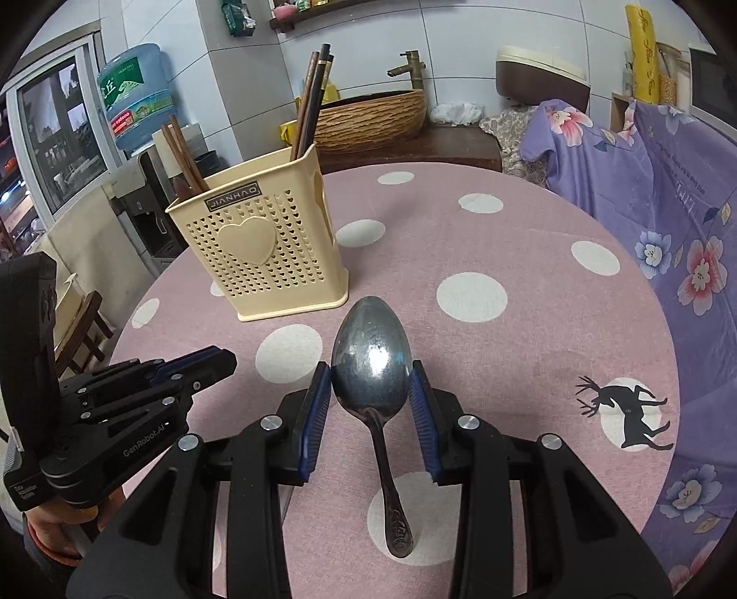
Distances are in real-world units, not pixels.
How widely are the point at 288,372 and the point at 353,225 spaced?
0.24m

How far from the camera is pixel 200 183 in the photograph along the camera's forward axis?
0.782 feet

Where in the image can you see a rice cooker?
[544,74]

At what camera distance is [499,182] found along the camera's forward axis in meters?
0.43

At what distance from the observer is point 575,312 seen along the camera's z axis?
221 millimetres

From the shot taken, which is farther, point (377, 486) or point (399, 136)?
point (399, 136)

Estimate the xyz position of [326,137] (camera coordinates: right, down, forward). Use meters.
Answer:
(-0.116, -0.430, 0.671)

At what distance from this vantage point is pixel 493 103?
766mm

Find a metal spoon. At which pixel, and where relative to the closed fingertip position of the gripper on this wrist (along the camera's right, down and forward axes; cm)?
[371, 363], offset (0.0, -0.9, -1.4)

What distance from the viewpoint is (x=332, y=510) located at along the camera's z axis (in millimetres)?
151

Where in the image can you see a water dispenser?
(137, 101)

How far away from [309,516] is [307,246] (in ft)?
0.70

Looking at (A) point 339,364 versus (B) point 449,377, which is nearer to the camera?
(A) point 339,364

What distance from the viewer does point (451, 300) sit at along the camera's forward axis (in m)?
0.27

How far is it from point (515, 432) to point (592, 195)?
53.4 cm

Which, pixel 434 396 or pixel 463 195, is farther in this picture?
pixel 463 195

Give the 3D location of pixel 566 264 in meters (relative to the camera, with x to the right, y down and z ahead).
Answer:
(0.226, -0.038, 0.267)

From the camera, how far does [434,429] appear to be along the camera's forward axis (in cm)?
7.7

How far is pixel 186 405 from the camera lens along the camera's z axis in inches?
4.36

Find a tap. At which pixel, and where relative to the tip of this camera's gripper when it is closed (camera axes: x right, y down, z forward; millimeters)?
(417,71), offset (157, -786, 579)

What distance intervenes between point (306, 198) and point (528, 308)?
220 millimetres
